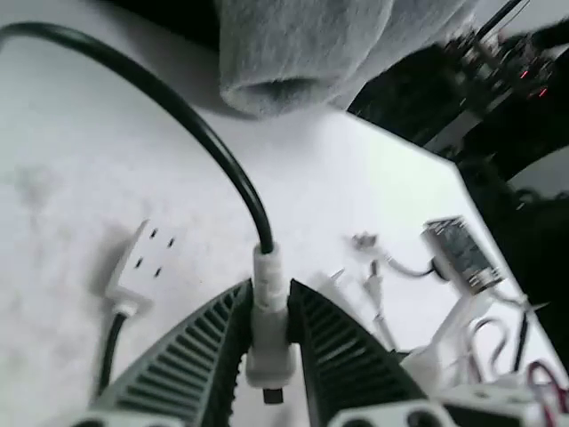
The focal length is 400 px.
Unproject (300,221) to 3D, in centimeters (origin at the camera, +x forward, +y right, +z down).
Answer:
(37.3, 1.4, 0.6)

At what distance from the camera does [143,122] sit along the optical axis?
1.086 feet

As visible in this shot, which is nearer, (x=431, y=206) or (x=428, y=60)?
(x=431, y=206)

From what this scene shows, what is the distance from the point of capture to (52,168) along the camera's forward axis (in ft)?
0.845

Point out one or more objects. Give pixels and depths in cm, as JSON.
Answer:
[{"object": "plug", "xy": [266, 339], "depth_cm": 11.9}]

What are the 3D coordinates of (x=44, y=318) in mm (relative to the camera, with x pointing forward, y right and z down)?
(204, -121, 53)

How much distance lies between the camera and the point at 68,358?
0.655ft

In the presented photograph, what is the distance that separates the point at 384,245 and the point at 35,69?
1.151 ft

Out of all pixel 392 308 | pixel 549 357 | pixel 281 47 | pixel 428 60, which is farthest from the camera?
pixel 428 60

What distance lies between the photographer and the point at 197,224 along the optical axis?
0.981 feet

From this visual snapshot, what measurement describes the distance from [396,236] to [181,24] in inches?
13.04

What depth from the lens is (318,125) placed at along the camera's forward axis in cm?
50.7

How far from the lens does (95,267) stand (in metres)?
0.235

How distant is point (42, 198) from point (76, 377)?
10.9 cm

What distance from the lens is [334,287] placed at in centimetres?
34.5

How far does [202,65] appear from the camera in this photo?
1.422ft

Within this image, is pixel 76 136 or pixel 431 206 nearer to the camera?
pixel 76 136

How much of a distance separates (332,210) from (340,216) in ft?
0.036
